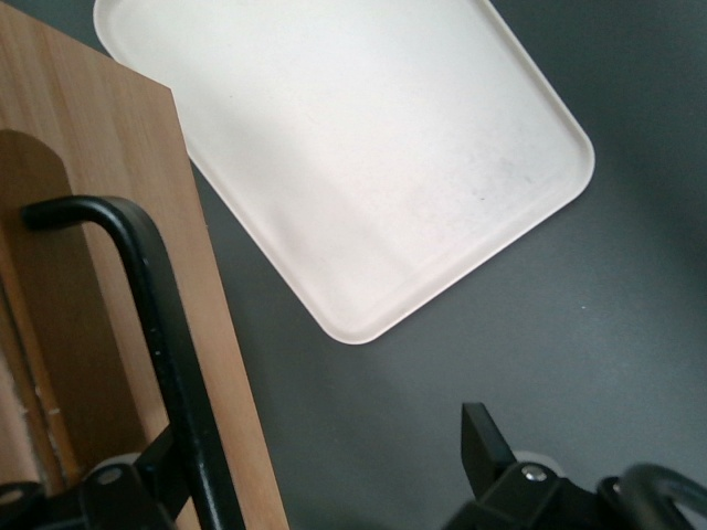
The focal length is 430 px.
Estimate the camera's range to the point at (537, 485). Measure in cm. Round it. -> 9 cm
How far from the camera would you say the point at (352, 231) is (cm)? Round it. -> 38 cm
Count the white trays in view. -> There is one white tray.
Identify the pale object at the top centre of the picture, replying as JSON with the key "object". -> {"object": "white tray"}
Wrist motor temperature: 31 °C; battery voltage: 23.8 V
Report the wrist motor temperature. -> The wrist motor temperature is 31 °C.
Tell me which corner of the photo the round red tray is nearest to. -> The tray is white and rectangular, not round and red.
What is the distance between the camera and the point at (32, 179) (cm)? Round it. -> 13 cm
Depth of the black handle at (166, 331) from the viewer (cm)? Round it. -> 11 cm
